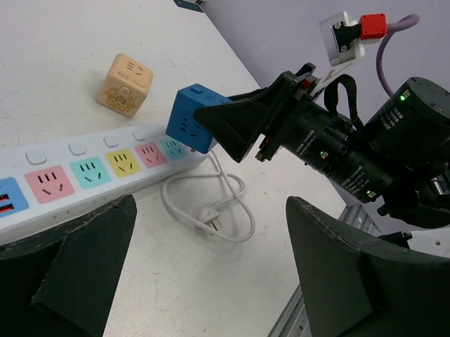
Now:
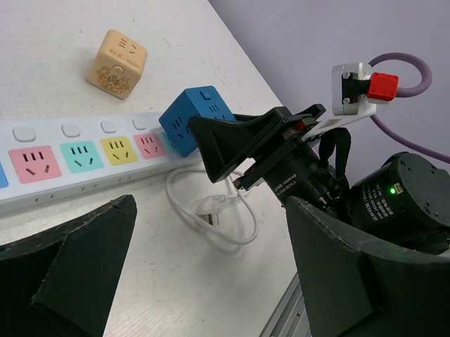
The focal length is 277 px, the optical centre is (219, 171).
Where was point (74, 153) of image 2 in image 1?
[83, 170]
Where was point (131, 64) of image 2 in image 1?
[138, 84]
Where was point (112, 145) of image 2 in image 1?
[117, 158]
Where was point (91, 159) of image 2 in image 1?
[99, 173]
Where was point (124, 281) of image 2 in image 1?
[129, 290]
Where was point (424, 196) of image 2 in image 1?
moved
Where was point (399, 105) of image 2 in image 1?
hidden
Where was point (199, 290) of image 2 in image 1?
[201, 300]
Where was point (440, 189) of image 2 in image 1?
moved
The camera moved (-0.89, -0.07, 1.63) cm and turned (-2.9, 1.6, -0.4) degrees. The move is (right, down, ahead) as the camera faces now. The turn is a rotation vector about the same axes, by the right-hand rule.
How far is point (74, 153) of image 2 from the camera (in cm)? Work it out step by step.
Match in image 1: (83, 170)
Lens distortion: small
Corrected for the turn = (83, 170) rotated by (2.9, -1.6, 0.4) degrees = (73, 155)
Parallax in y = 155 − 153 = 2 px, too small to triangulate
Depth by eye ≈ 27.3 cm
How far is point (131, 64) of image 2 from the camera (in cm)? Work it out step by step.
Match in image 1: (138, 84)
Lens distortion: small
Corrected for the turn = (138, 84) rotated by (2.9, -1.6, 0.4) degrees = (129, 67)
Parallax in y = 67 − 64 = 3 px, too small to triangulate
Depth by eye ≈ 34.6 cm
